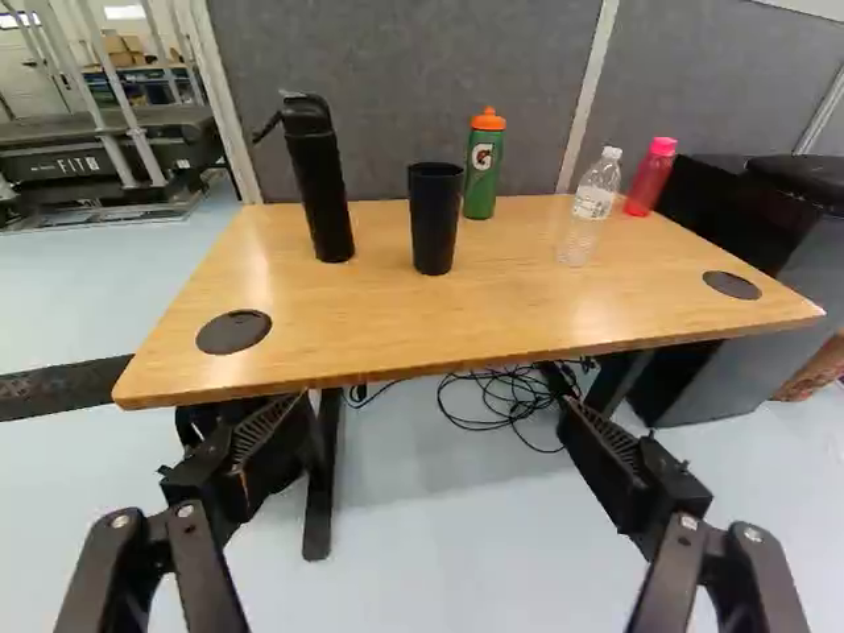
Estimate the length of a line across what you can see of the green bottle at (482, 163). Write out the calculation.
True size ≈ 7.2 cm
Endpoints: (466, 161), (498, 165)
Size in the image = √((498 − 466)² + (165 − 161)²) = 32 px
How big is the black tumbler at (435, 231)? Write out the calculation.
True size ≈ 18.0 cm
Endpoints: (435, 162), (435, 274)
Size in the image = 274 − 162 = 112 px
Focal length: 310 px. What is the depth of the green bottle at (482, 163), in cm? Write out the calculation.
Distance from the camera = focal length × true size ÷ size in the image = 310 × 7.2 ÷ 32 = 69.8 cm
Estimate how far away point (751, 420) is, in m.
1.14
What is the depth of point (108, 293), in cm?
170.1
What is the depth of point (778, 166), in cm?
72.2
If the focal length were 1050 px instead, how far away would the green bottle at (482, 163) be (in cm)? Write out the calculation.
Distance from the camera = focal length × true size ÷ size in the image = 1050 × 7.2 ÷ 32 = 236.2 cm
